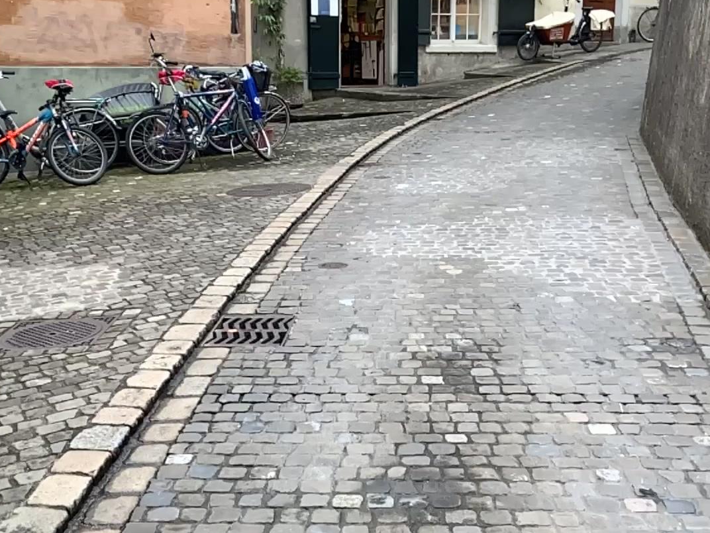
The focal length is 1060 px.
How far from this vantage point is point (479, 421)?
12.5 ft

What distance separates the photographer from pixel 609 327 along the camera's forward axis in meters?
4.86

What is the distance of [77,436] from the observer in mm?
3702

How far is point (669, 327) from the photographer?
4849 mm
